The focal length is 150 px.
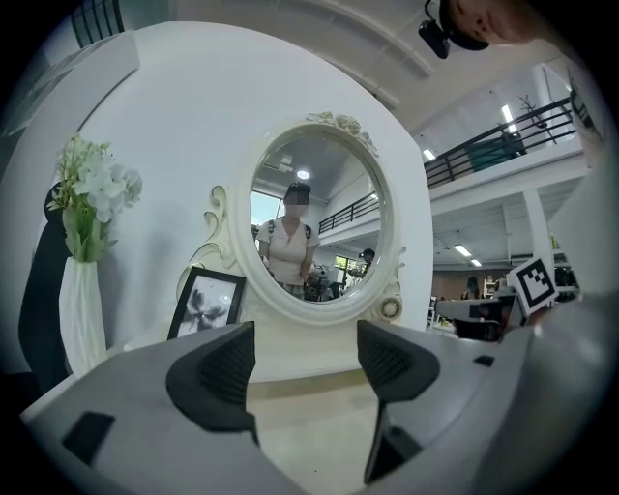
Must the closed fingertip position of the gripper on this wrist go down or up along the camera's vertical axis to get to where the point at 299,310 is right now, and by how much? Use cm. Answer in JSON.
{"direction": "down", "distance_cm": 8.9}

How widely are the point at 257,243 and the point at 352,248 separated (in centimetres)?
29.3

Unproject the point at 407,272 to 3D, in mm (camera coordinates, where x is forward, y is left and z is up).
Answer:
(507, -386, -89)

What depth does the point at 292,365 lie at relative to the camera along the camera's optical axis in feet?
0.976

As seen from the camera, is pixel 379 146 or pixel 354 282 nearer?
pixel 354 282

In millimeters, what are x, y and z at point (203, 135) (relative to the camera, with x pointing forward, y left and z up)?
(304, 306, 330)

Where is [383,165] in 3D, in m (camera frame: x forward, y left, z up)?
(0.485, -0.287, 0.324)

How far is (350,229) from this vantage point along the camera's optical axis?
47.0 cm

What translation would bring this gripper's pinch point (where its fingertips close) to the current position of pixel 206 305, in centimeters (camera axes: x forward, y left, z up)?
(11.4, 19.3, -4.7)

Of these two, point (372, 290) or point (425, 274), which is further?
point (425, 274)

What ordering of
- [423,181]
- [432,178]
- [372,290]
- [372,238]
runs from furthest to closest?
[432,178] → [423,181] → [372,238] → [372,290]

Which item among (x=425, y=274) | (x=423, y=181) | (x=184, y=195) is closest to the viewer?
(x=184, y=195)

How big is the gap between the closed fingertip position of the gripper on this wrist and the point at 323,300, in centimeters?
29.0

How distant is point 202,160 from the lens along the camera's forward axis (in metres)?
0.300

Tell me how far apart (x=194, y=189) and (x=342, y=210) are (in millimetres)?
430

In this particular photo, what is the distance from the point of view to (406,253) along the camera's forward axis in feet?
1.690

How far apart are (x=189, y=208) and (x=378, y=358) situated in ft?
1.357

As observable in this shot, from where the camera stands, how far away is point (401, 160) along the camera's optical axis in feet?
2.005

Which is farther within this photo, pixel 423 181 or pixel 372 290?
pixel 423 181

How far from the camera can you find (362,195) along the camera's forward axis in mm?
501

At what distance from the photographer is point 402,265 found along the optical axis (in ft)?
1.561

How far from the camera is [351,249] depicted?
1.505 ft

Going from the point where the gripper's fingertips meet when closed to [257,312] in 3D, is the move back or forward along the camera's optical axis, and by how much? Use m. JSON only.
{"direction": "forward", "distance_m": 0.193}

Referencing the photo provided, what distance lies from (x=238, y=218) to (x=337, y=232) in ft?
0.942

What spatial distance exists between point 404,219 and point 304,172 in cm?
44.2

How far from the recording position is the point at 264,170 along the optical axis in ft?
1.198

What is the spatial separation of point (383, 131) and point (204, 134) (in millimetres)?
798
